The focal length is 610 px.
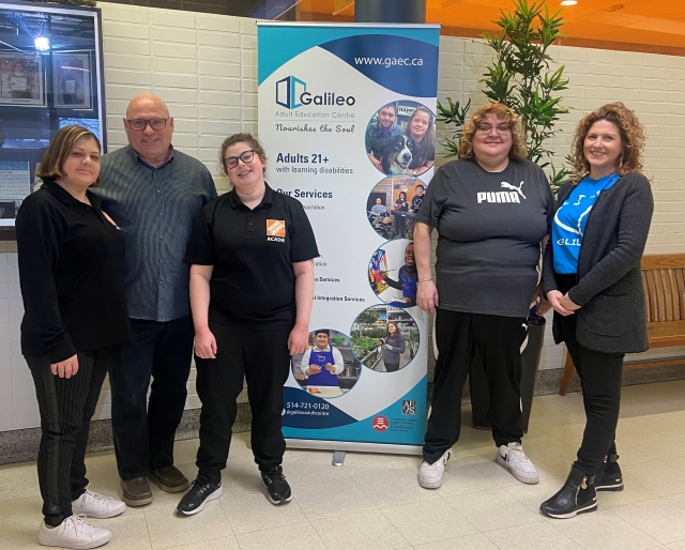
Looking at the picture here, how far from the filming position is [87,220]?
211cm

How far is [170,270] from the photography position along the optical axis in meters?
2.44

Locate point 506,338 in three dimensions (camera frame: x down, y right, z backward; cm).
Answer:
(28, 72, -267)

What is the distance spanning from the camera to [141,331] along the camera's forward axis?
2451 millimetres

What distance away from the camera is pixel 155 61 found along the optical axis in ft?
9.69

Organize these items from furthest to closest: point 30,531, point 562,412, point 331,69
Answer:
point 562,412, point 331,69, point 30,531

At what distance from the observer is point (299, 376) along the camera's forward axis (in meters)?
3.02

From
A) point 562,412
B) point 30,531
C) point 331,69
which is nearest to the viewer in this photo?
point 30,531

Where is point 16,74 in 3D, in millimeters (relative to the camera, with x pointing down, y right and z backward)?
(-883, -1434, -2680)

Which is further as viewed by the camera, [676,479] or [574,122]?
[574,122]

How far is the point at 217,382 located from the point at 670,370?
3341mm

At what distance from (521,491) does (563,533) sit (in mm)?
346

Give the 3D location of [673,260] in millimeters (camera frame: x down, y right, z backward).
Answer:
(-96, 2205, -4055)

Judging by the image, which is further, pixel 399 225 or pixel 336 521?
pixel 399 225

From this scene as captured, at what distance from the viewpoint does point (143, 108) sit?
2.37 metres

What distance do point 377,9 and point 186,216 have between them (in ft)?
4.93

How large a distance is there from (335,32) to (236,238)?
3.71ft

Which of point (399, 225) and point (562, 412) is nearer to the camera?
point (399, 225)

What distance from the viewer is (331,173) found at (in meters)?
2.87

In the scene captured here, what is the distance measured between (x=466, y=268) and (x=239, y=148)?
3.55 feet

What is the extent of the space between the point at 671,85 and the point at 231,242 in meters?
3.22

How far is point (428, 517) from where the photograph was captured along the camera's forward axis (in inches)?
97.9

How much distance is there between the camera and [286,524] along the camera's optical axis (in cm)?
240
